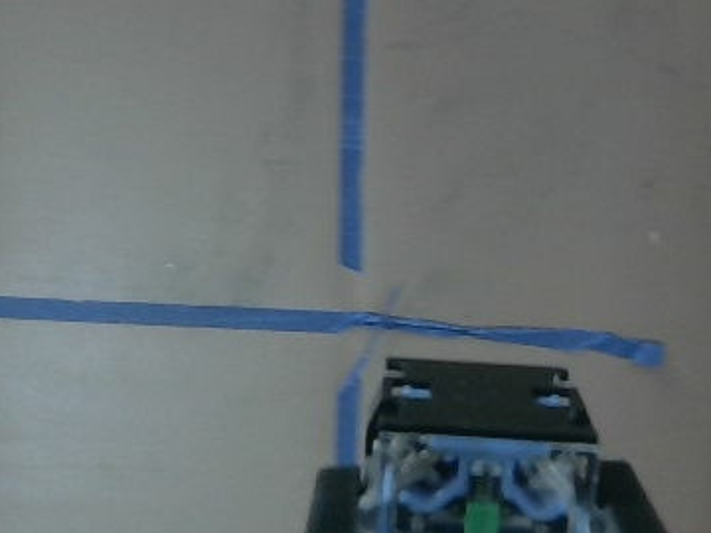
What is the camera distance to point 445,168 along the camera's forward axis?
1.245 ft

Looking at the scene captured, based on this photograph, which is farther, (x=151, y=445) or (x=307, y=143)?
(x=151, y=445)

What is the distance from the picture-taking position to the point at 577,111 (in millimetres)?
370

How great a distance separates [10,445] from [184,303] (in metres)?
0.104

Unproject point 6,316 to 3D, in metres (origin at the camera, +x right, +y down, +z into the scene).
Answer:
(-0.151, 0.021, 0.408)

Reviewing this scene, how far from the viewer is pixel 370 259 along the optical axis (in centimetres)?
39.1

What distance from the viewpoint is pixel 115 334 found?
16.03 inches

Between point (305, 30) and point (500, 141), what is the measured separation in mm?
92

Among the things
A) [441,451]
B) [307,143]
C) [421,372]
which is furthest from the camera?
[307,143]

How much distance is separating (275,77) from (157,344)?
127 millimetres

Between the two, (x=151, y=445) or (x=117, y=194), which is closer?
(x=117, y=194)

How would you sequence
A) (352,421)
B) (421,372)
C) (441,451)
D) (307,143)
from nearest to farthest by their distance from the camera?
(441,451) < (421,372) < (307,143) < (352,421)

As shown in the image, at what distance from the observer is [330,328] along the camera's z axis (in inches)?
15.73

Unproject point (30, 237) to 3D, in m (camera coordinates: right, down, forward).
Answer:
(-0.138, -0.013, 0.399)

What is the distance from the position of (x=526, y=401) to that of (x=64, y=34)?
29.6 centimetres

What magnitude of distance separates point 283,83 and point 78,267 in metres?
0.119

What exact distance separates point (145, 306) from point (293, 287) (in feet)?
0.212

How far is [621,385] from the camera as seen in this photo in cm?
39.7

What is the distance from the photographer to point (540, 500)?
14.1cm

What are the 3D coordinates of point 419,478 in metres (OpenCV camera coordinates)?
(0.010, 0.032, 0.143)

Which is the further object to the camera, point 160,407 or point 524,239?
point 160,407

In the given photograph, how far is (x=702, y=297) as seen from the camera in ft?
1.262

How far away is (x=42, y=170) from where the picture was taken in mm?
392
